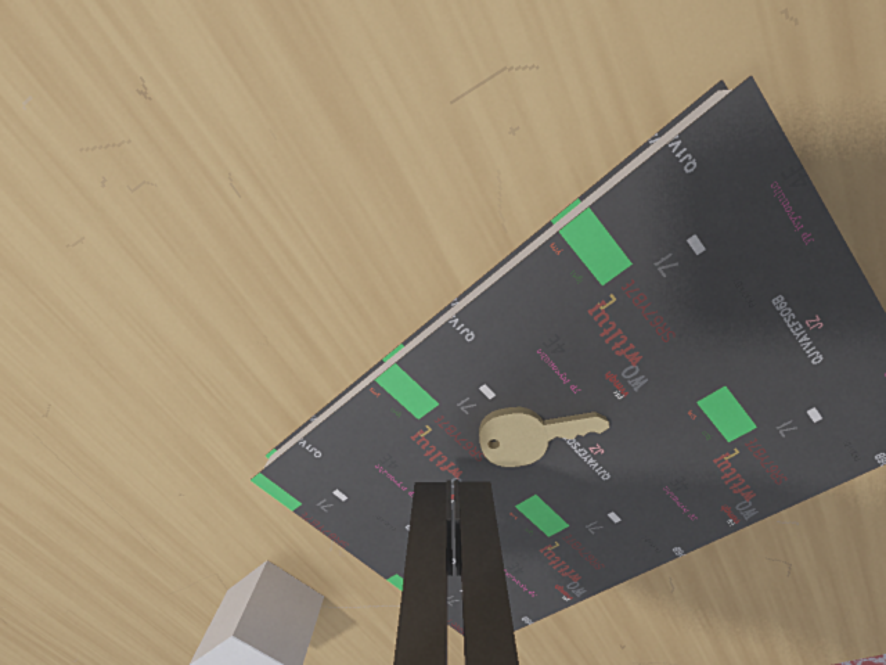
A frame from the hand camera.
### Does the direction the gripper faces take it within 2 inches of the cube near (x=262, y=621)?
Nope.

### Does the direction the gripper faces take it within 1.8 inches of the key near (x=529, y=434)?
Yep.

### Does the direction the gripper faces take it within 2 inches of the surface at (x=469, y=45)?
Nope.

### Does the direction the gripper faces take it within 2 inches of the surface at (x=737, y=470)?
Nope.

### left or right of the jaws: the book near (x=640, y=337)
Right.

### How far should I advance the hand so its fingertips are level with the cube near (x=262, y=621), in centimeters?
Roughly 3.0 centimeters.

